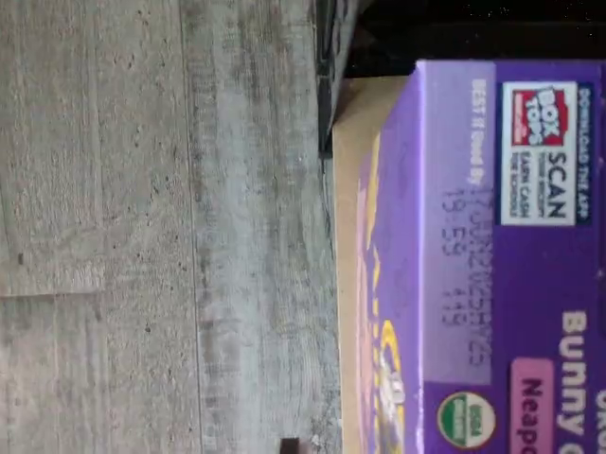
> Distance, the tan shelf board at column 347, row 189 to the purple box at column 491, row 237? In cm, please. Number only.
20.0
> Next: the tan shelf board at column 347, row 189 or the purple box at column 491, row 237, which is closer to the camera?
purple box
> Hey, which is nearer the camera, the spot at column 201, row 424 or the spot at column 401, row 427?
spot at column 401, row 427
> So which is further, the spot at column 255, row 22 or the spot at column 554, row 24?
spot at column 255, row 22
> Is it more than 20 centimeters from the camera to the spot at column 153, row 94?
yes
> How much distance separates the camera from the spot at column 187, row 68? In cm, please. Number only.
37.1
